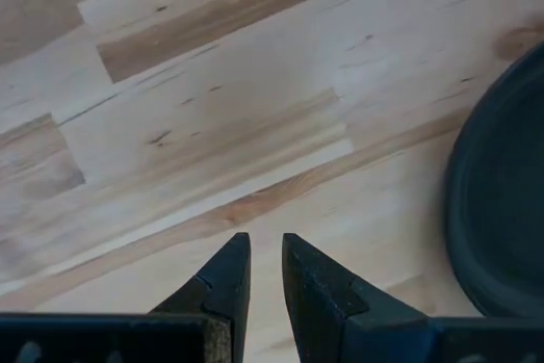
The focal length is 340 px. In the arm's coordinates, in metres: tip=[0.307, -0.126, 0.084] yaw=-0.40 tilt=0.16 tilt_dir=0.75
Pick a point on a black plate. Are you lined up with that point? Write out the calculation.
Black plate: at (509, 167)
Going straight down, the gripper lands at: (246, 189)
Gap right in the picture ≈ 0.157 m
Gap up in the picture ≈ 0.012 m
Picture right, in the arm's axes = (cos(yaw), sin(yaw)) = (cos(-0.40), sin(-0.40)) = (0.921, -0.389)
Picture up, in the arm's axes = (-sin(yaw), cos(yaw)) = (0.389, 0.921)
Move = gap right × picture right + gap up × picture up = 0.157 × (0.921, -0.389) + 0.012 × (0.389, 0.921) = (0.149, -0.050) m
Goal = tip + move = (0.307, -0.126) + (0.149, -0.050) = (0.456, -0.176) m
Distance to move = √(0.149² + (-0.050)²) = 0.157 m
Lined up (within 0.02 m)? 0.157 ≥ 0.02, so no
